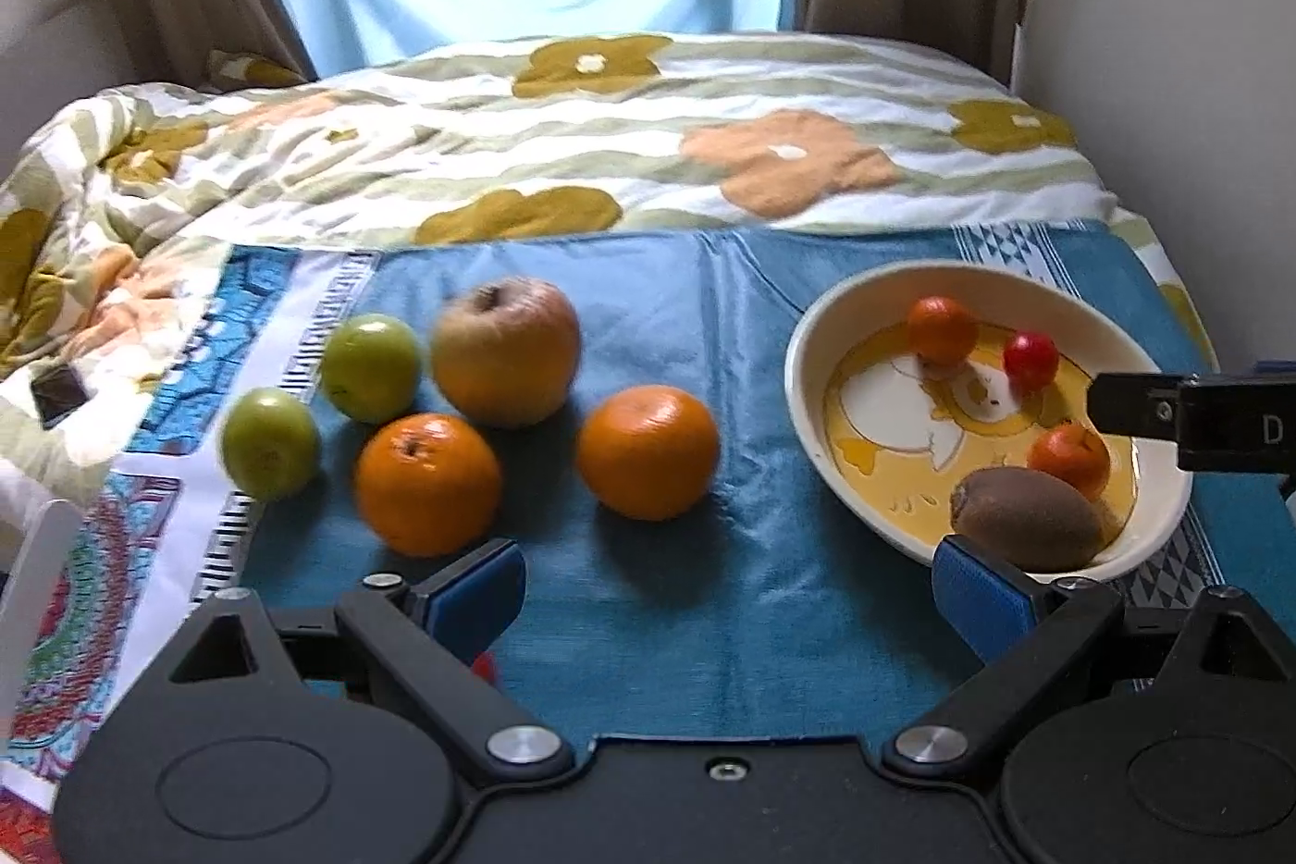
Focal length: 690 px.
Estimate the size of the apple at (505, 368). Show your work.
Actual span: about 6.9 cm
Edge pixels: (505, 279), (505, 427)
Span in the image = 427 - 279 = 148 px
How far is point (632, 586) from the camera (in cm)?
26.9
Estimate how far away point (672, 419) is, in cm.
27.6
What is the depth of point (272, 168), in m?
0.905
